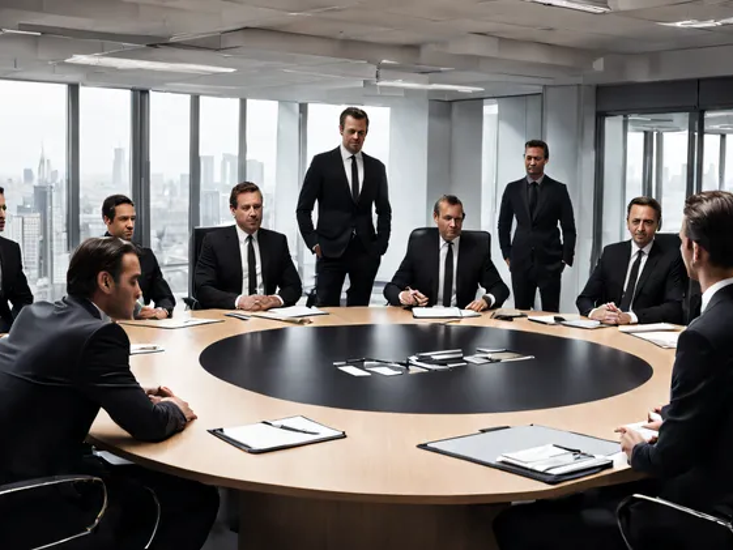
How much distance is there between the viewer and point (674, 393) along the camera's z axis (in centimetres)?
264

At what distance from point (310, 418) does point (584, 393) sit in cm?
110

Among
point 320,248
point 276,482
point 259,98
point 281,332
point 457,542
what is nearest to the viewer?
point 276,482

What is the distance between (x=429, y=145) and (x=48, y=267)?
5063 millimetres

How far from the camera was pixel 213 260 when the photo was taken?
21.2ft

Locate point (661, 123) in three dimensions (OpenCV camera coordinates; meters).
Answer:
(3.32, -1.71, 10.96)

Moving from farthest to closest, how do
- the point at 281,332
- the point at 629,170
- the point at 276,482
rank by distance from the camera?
1. the point at 629,170
2. the point at 281,332
3. the point at 276,482

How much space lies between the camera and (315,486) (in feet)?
8.66

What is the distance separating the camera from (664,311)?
18.6 feet

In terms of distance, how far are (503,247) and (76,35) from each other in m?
4.17

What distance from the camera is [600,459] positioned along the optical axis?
2.84 m

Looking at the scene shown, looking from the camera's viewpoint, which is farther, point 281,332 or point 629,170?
point 629,170

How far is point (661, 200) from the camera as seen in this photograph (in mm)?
11026

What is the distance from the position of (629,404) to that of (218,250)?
352 cm

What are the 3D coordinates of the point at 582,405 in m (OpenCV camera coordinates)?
(0.78, 0.47, 3.54)

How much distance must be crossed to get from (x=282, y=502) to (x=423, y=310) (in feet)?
9.40

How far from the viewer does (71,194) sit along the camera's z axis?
12111 mm

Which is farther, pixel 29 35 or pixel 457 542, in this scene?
pixel 29 35

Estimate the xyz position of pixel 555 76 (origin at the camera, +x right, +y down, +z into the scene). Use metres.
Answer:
(2.06, -2.16, 10.61)

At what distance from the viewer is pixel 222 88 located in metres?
11.8

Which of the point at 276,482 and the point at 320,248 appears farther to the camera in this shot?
the point at 320,248

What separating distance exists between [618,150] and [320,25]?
4.41 meters

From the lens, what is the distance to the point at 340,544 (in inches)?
125
